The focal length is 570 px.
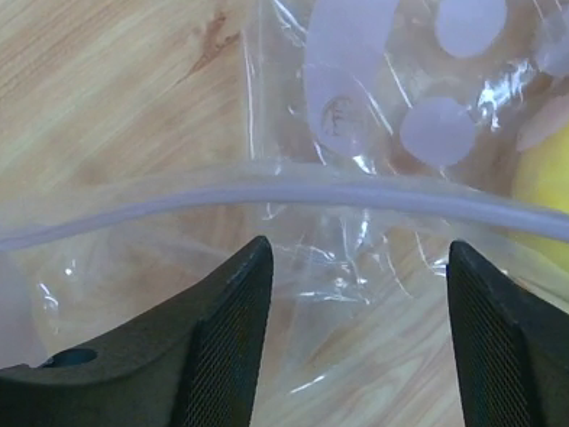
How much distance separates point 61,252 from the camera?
0.619 feet

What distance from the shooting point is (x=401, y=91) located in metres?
0.197

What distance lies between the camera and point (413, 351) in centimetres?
19.8

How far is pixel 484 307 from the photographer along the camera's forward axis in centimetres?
10.4

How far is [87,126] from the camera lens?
19.0cm

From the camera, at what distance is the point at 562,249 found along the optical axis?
0.176 m

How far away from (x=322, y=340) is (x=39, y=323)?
0.291ft

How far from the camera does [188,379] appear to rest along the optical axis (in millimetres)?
84

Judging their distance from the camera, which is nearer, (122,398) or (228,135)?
(122,398)

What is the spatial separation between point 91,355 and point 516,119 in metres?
0.171

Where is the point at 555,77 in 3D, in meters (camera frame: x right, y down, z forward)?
(0.102, -0.051, 0.199)

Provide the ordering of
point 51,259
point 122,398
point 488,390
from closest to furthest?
1. point 122,398
2. point 488,390
3. point 51,259

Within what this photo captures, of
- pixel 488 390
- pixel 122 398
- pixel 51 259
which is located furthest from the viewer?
pixel 51 259

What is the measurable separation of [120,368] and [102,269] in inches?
4.72

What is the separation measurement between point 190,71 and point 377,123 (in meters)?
0.066

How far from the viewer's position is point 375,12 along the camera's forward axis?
0.196 metres

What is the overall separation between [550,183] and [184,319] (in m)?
0.131

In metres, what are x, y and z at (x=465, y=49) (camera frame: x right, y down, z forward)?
(0.066, -0.060, 0.198)

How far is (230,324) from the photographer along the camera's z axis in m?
0.108

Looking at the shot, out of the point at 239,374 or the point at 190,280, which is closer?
the point at 239,374

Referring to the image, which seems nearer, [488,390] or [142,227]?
[488,390]

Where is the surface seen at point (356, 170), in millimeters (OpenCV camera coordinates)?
(25, -15, 196)
